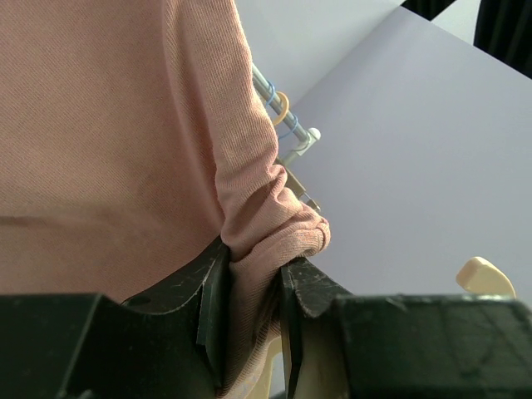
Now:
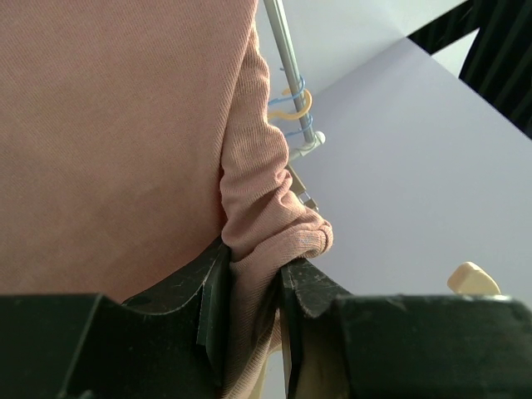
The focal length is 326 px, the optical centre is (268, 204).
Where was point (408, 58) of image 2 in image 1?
[405, 29]
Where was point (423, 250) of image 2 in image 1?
[443, 234]
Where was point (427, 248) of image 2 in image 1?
[447, 231]
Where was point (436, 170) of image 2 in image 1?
[449, 146]
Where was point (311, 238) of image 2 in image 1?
moved
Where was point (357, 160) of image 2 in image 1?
[363, 148]
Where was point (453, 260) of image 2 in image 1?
[477, 241]
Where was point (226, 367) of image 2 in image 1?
on the gripper
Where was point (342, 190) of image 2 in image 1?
[351, 182]
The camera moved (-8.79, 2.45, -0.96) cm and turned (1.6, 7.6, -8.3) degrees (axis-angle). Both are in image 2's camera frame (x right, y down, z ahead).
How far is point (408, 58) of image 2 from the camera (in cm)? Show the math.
In image 1: (405, 29)
Lens distortion: small
Without the rotation = (405, 29) rotated by (-1.6, -7.6, 8.3) degrees = (377, 66)
Shift in x = 377 - 408 = -31 px
Pixels from centre = 377 - 268 = 109 px
Depth = (focal length × move right - pixels from centre × move ahead) / shift = (326 × (-8.79) - 109 × (-0.96)) / (-31) = (-2865.54 - (-104.64)) / (-31) = -2760.9 / (-31) = 89.1 cm
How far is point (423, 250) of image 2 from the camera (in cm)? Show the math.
In image 1: (443, 234)
Lens distortion: small
Without the rotation = (443, 234) rotated by (-1.6, -7.6, 8.3) degrees = (385, 262)
Shift in x = 385 - 423 = -38 px
Pixels from centre = 385 - 268 = 117 px
Depth = (focal length × move right - pixels from centre × move ahead) / shift = (326 × (-8.79) - 117 × (-0.96)) / (-38) = (-2865.54 - (-112.32)) / (-38) = -2753.22 / (-38) = 72.5 cm
